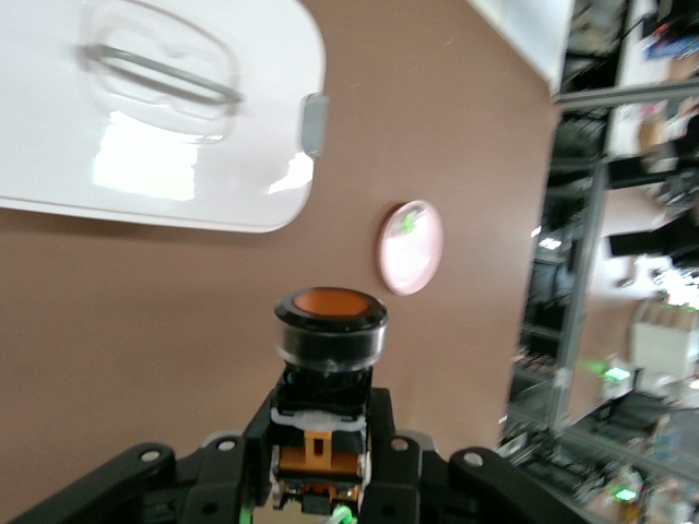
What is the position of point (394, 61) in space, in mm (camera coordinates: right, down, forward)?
(73, -357, 733)

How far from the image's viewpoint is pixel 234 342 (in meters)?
0.589

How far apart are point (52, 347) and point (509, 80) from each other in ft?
3.496

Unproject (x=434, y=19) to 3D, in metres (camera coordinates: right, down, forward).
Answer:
(0.153, -0.467, 0.792)

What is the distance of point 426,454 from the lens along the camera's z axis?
12.1 cm

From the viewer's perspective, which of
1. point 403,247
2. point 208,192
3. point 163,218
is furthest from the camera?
point 403,247

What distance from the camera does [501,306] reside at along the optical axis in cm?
119.7

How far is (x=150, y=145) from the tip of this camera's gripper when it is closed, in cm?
27.7

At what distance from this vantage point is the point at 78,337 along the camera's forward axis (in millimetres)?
451

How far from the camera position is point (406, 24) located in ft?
2.425

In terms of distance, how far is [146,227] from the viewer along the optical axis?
0.482 metres

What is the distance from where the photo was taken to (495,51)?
964mm

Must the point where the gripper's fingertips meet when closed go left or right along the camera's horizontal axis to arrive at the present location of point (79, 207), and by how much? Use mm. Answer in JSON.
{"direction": "left", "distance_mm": 191}

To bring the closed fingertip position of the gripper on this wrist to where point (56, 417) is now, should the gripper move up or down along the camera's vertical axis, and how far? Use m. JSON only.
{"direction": "down", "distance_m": 0.099}

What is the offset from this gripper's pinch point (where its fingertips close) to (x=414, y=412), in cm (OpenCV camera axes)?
(14.9, 26.5, 78.6)

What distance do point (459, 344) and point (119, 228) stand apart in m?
0.820

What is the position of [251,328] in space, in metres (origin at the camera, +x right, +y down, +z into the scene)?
(-0.145, 0.088, 0.606)

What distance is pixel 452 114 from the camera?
2.885ft

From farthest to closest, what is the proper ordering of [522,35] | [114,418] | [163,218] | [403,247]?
1. [522,35]
2. [403,247]
3. [114,418]
4. [163,218]

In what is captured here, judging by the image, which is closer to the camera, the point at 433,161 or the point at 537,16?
the point at 433,161

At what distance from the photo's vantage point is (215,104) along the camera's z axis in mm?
368

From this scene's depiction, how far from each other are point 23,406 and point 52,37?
355mm

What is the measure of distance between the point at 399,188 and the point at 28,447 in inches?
25.43

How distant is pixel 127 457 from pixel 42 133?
0.885 feet

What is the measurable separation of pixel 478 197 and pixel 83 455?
89.4 cm

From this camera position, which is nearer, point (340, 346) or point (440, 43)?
point (340, 346)

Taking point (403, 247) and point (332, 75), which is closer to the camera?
point (332, 75)
